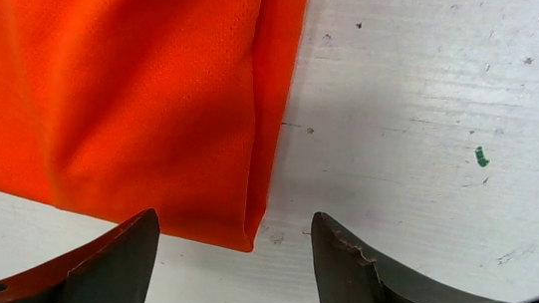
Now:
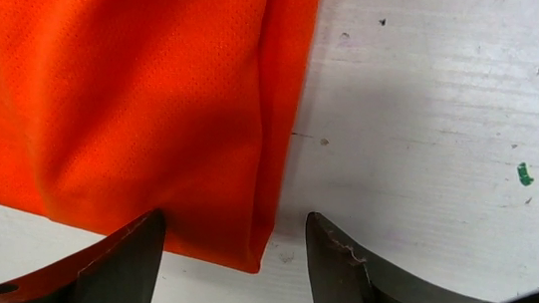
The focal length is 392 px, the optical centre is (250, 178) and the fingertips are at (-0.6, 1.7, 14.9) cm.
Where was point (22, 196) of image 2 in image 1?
[31, 185]
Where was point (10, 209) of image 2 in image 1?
[17, 199]
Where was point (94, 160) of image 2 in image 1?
[102, 148]
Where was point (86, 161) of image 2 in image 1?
[95, 149]
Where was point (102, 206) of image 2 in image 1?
[106, 192]
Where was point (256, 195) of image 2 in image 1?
[250, 181]
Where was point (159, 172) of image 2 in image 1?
[161, 159]
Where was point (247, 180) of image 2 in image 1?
[243, 165]
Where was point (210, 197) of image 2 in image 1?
[209, 180]
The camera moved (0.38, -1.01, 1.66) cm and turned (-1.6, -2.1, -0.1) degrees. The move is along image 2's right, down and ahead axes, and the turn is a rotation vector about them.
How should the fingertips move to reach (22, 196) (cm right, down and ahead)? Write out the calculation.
In image 1: (31, 185)
Lens distortion: small
Without the rotation = (31, 185) rotated by (1.6, 2.1, 0.1) degrees = (49, 174)
Disparity in x = 49 − 22 = 27 px
Pixels from centre = 49 − 250 = -201 px
Depth = (focal length × move right − pixels from centre × move ahead) / disparity = (392 × 0.38 − (-201) × 1.66) / 27 = (148.96 − (-333.66)) / 27 = 482.62 / 27 = 17.9 cm
Right of the camera = (x − centre x) × depth / focal length = (22 − 250) × 17.9 / 392 = -10.4 cm
Down from the camera = (y − centre y) × depth / focal length = (196 − 178) × 17.9 / 392 = 0.8 cm
From the fingertips = (right, down, depth) − fingertips = (-10.4, 0.8, 17.9) − (-0.6, 1.7, 14.9) = (-9.8, -0.9, 3.0) cm
Would closing now pinch that exact spot? no
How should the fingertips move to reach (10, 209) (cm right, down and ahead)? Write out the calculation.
In image 1: (17, 199)
Lens distortion: small
Without the rotation = (17, 199) rotated by (1.6, 2.1, 0.1) degrees = (36, 187)
Disparity in x = 36 − 10 = 26 px
Pixels from centre = 36 − 250 = -214 px
Depth = (focal length × move right − pixels from centre × move ahead) / disparity = (392 × 0.38 − (-214) × 1.66) / 26 = (148.96 − (-355.24)) / 26 = 504.2 / 26 = 19.4 cm
Right of the camera = (x − centre x) × depth / focal length = (10 − 250) × 19.4 / 392 = -11.9 cm
Down from the camera = (y − centre y) × depth / focal length = (209 − 178) × 19.4 / 392 = 1.5 cm
From the fingertips = (right, down, depth) − fingertips = (-11.9, 1.5, 19.4) − (-0.6, 1.7, 14.9) = (-11.3, -0.2, 4.5) cm
Would closing now pinch that exact spot? no
